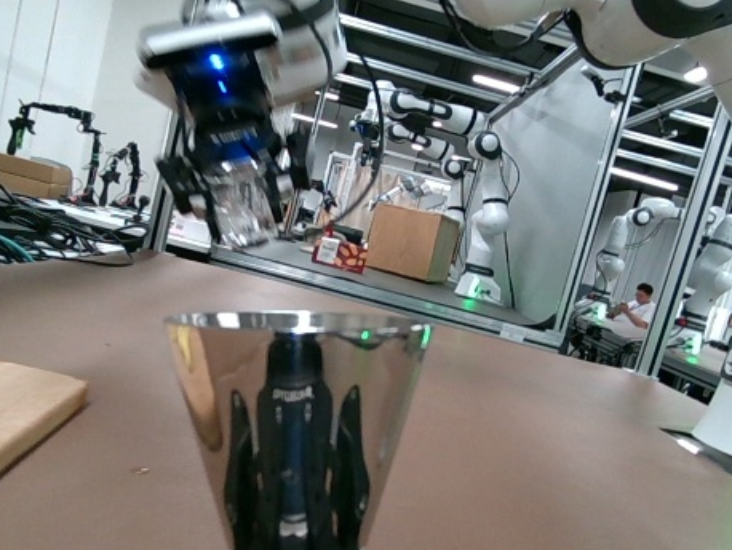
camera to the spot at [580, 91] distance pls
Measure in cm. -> 249 cm
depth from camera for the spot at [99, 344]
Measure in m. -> 0.56 m
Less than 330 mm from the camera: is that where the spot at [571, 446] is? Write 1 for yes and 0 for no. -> 0
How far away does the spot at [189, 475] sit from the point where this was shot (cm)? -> 34 cm
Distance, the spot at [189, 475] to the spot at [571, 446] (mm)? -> 431 mm
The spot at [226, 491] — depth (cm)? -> 11 cm
